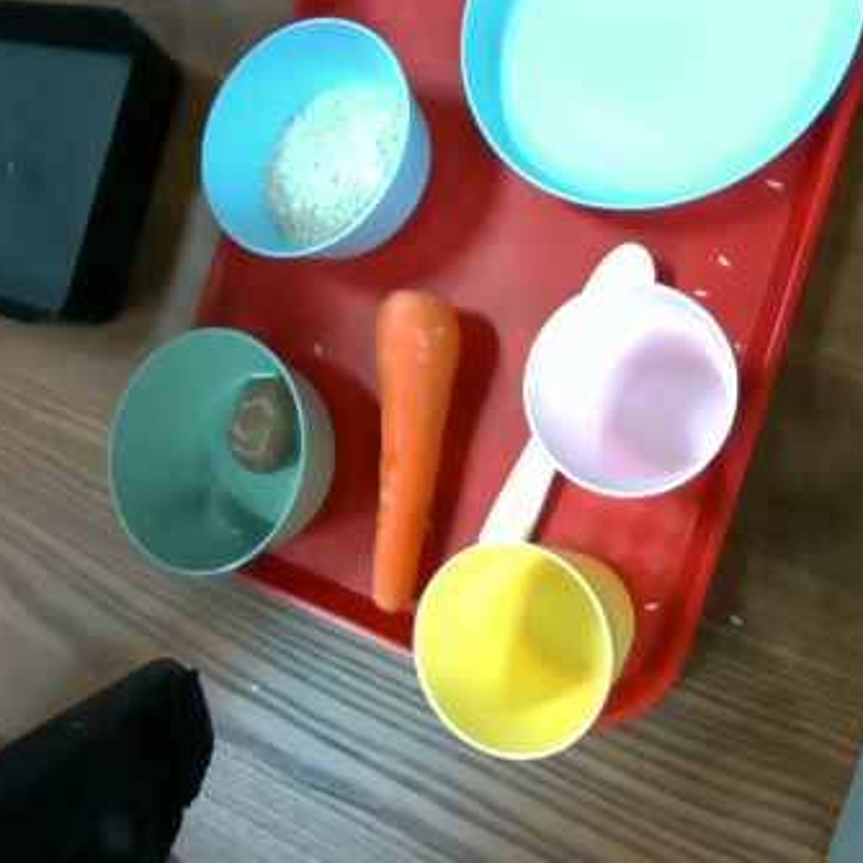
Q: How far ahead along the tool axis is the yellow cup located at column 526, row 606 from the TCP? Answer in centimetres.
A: 22.2 cm
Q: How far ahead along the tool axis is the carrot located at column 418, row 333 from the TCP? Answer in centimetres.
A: 28.2 cm
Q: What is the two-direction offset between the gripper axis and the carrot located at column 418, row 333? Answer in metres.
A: left 0.053 m, down 0.059 m
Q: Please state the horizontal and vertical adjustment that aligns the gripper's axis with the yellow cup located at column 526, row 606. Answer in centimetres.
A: left 0.4 cm, down 16.3 cm
